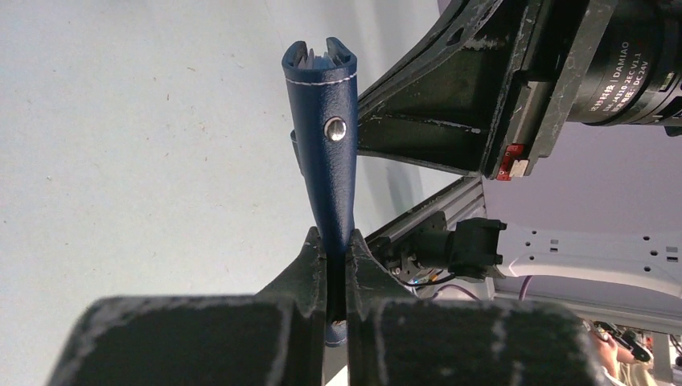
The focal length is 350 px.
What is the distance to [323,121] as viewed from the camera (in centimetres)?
9.2

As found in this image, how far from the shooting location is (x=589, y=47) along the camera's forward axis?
12.9 centimetres

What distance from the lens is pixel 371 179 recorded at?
20.13 inches

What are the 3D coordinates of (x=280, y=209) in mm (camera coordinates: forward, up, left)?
(389, -18, 71)

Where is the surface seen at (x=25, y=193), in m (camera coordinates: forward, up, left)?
(0.234, 0.000, 0.217)

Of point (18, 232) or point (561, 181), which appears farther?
point (561, 181)

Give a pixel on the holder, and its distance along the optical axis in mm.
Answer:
(331, 161), 98 mm

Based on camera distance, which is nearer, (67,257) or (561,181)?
(67,257)

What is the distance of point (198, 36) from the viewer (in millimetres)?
328

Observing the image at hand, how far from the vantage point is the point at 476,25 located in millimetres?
137

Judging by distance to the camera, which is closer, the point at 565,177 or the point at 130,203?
the point at 130,203

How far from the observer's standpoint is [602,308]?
0.71 m

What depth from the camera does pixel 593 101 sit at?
0.15 metres

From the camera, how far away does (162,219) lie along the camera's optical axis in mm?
298

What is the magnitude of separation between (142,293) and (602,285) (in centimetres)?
81.8

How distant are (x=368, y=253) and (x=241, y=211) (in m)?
0.27

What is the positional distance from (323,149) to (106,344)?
0.235ft

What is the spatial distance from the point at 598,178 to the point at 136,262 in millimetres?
755
